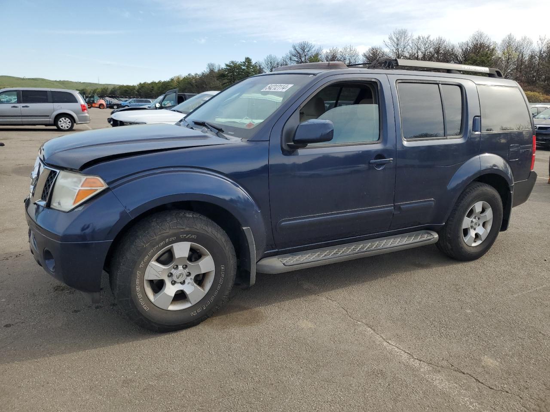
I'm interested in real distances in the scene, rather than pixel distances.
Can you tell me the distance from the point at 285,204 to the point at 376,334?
3.76ft

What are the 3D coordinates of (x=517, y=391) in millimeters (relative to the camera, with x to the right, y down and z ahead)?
(1392, 1064, 2543)

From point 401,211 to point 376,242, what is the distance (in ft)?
1.22

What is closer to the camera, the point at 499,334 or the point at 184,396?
the point at 184,396

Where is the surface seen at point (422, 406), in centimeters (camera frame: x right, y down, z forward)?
(80, 109, 241)

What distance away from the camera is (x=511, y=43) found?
68.1 metres

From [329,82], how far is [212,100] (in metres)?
1.36

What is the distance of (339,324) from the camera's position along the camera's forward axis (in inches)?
128

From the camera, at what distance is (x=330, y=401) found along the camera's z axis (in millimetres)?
2420

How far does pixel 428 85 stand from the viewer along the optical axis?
418cm

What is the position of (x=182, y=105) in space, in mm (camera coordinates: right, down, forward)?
(-2111, -2298, 10172)

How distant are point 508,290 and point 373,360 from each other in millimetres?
1845

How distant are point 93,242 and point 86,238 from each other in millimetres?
48

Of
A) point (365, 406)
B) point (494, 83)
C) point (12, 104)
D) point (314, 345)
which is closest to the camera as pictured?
point (365, 406)

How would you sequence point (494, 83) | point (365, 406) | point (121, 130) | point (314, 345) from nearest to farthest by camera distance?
point (365, 406) → point (314, 345) → point (121, 130) → point (494, 83)

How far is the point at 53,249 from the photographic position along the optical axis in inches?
109

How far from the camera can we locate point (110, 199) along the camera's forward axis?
2752mm

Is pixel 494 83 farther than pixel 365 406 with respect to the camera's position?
Yes

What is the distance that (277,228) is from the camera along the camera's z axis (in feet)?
11.1

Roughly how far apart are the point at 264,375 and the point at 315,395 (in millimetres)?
334

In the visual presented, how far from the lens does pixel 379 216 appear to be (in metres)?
3.85

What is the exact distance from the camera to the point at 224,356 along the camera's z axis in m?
2.82

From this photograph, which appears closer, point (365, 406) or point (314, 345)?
point (365, 406)
